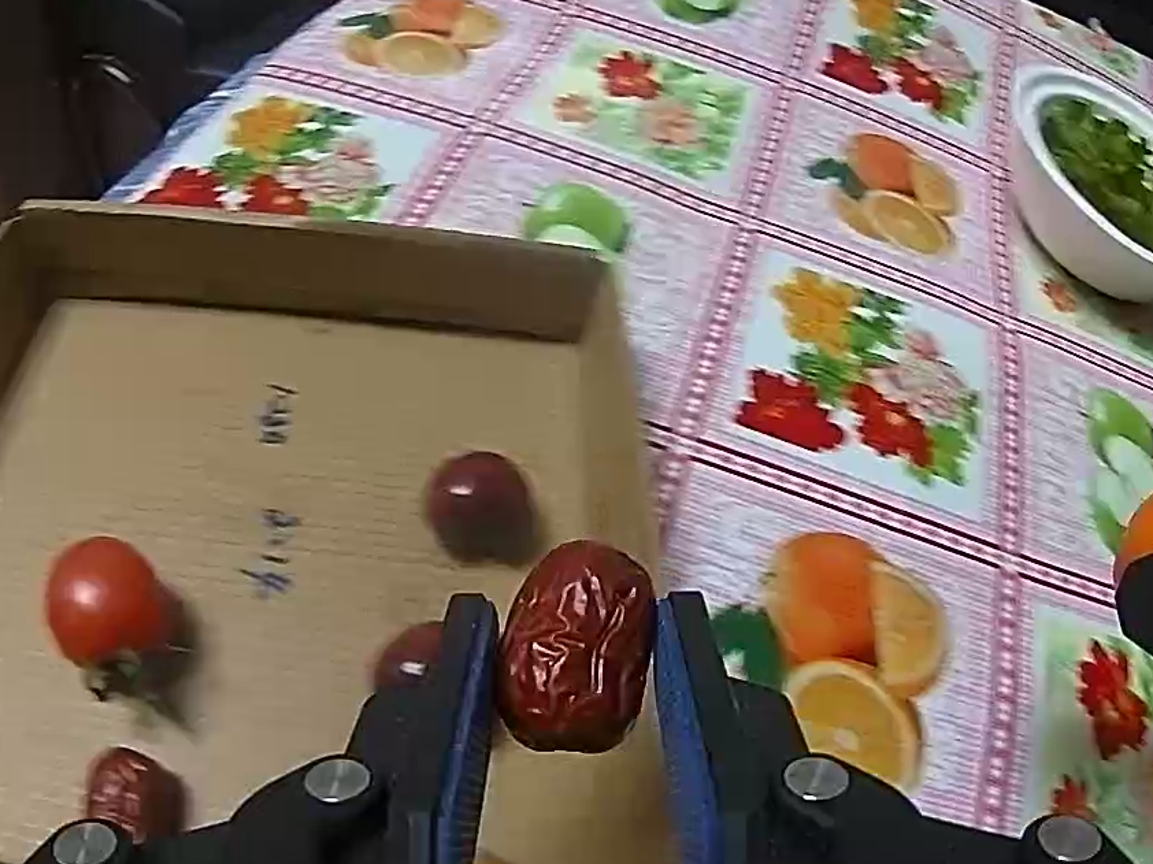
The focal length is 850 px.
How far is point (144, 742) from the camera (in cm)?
17.5
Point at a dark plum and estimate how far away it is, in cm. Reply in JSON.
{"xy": [479, 500], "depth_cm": 21.6}
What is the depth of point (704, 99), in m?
0.394
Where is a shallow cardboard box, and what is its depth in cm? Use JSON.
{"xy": [288, 271], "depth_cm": 25.8}
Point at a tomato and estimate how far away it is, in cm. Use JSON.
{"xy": [106, 600], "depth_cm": 16.9}
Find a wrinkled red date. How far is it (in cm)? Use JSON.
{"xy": [575, 662], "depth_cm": 10.9}
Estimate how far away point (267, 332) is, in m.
0.263
